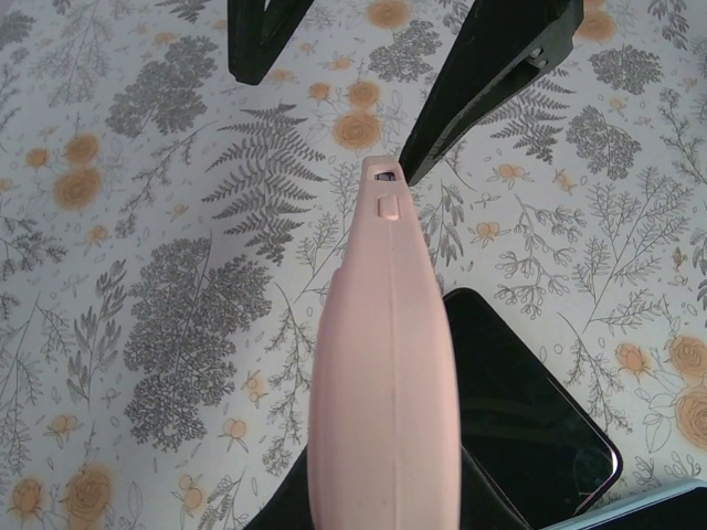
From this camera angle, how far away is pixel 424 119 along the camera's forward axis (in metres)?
0.159

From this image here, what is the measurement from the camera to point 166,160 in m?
0.412

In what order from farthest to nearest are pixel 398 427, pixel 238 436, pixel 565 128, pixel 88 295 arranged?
pixel 565 128, pixel 88 295, pixel 238 436, pixel 398 427

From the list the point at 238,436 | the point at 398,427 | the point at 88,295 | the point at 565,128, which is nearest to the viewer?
the point at 398,427

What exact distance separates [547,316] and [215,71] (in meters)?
0.363

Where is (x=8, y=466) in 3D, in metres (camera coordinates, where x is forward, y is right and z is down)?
(0.318, -0.224, 0.131)

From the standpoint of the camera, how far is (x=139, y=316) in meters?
0.354

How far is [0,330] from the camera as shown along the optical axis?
0.359m

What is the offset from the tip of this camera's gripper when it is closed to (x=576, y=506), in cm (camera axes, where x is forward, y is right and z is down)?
(17.6, 12.3, 10.6)

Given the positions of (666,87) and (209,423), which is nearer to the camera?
(209,423)

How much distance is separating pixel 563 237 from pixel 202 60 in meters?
0.363

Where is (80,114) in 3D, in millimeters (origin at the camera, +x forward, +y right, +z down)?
(441, -247, -137)

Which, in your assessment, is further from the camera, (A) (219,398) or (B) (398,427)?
(A) (219,398)

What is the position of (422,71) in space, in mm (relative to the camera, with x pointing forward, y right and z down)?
(431, 63, -176)

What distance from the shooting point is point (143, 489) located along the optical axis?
12.02 inches

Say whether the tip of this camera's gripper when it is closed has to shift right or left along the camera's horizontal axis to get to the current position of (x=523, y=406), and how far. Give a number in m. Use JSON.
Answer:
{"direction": "right", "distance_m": 0.101}

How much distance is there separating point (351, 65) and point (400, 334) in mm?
416

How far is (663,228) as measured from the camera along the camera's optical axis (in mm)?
349

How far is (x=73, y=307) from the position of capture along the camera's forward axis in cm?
36.1

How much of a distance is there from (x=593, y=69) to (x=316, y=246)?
0.976ft

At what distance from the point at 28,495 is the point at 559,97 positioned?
1.618ft

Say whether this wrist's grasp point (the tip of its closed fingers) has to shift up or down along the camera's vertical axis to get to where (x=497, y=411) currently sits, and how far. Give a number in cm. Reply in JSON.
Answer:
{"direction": "down", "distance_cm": 5.8}

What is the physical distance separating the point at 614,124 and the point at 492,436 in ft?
0.919

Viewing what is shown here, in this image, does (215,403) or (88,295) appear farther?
(88,295)

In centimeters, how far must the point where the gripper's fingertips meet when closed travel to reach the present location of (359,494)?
3.3

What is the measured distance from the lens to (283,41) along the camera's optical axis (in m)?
0.207

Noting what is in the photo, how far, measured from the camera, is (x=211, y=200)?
391 millimetres
